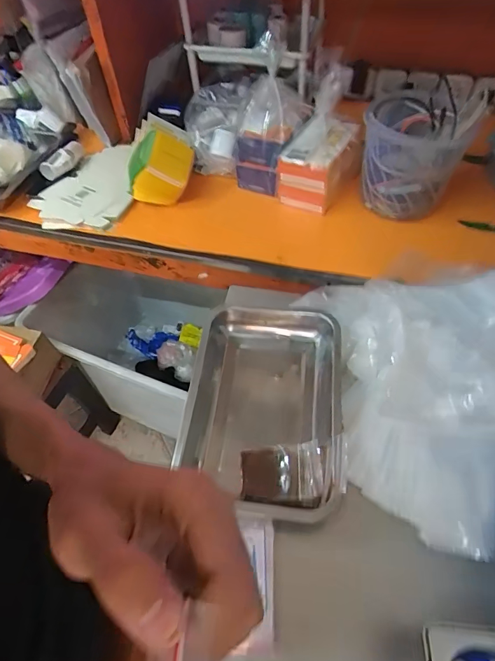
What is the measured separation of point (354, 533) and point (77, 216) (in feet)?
2.63

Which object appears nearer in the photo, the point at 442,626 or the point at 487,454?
the point at 442,626

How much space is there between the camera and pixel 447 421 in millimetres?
521

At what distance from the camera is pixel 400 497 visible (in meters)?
0.52

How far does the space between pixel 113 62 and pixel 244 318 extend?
74.8 centimetres

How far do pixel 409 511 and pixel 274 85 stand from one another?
2.748 ft

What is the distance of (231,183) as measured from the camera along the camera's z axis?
1006mm

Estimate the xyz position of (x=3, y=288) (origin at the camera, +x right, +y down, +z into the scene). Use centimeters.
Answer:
(-80.9, -14.0, 134.6)

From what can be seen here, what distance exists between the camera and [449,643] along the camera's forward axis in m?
0.36

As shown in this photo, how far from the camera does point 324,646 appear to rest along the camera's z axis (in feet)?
1.54

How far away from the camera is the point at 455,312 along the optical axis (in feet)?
1.92

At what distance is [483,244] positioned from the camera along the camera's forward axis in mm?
820

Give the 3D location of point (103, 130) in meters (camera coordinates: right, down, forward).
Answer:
(-0.374, -0.517, 1.052)

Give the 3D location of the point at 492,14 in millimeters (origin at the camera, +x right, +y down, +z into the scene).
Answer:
(520, -670, 860)

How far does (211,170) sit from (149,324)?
0.79 meters

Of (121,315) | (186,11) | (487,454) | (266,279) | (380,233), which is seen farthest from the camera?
(121,315)

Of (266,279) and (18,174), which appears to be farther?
(18,174)

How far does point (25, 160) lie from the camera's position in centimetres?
95.6

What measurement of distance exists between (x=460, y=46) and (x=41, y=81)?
107.7 centimetres

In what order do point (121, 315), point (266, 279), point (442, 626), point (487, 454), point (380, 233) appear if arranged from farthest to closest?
point (121, 315) > point (380, 233) > point (266, 279) > point (487, 454) > point (442, 626)

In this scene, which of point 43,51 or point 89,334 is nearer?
point 43,51

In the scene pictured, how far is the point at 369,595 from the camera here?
0.49m

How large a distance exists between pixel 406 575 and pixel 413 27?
1.08 m
